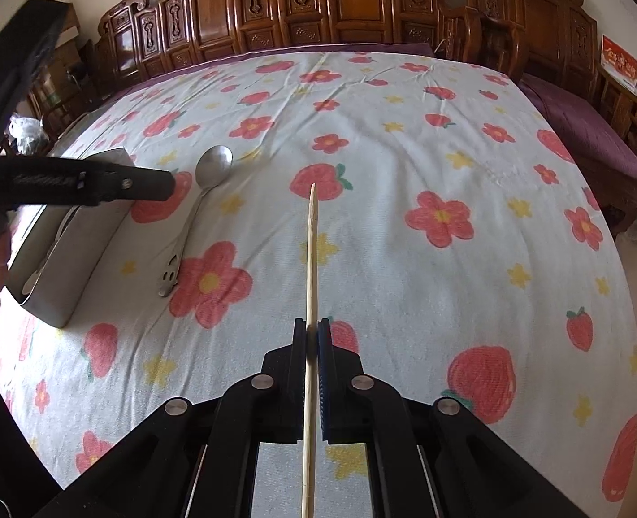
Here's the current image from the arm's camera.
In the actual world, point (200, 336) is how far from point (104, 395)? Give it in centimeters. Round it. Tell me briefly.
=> Around 10 centimetres, point to point.
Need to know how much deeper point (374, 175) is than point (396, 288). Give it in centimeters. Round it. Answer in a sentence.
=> I'd say 6 centimetres.
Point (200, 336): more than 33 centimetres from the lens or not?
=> no
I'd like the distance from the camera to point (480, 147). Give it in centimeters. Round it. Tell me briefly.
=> 25 centimetres.
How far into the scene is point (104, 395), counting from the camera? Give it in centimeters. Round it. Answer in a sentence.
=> That's 14 centimetres.
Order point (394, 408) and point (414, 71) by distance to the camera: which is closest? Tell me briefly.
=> Point (394, 408), by the look of it.
